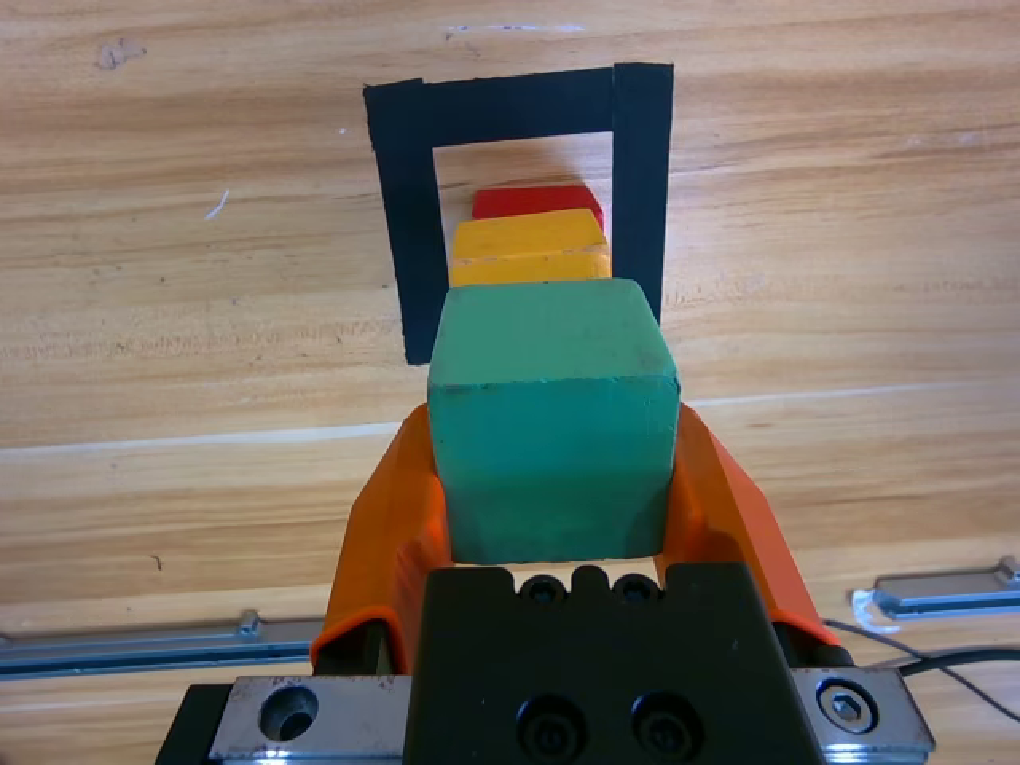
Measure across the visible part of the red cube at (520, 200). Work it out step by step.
Actual size ≈ 4.4 cm
Edges: (474, 198), (599, 206)
Size in the image = √((599 − 474)² + (206 − 198)²) = 125 px
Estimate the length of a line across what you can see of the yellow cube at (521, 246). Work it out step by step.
Actual size ≈ 3.9 cm
Edges: (451, 251), (604, 241)
Size in the image = √((604 − 451)² + (251 − 241)²) = 153 px
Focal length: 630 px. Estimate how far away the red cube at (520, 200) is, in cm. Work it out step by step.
Depth = focal length × actual size ÷ size in the image = 630 × 4.4 ÷ 125 = 22.2 cm
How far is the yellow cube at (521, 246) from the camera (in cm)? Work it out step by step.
Depth = focal length × actual size ÷ size in the image = 630 × 3.9 ÷ 153 = 16.1 cm
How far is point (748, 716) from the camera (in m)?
0.063
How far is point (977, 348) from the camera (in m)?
0.259
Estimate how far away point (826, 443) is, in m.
0.280
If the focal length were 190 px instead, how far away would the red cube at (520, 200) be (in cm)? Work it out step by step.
Depth = focal length × actual size ÷ size in the image = 190 × 4.4 ÷ 125 = 6.7 cm
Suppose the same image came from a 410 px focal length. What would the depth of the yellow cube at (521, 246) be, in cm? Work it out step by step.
Depth = focal length × actual size ÷ size in the image = 410 × 3.9 ÷ 153 = 10.5 cm
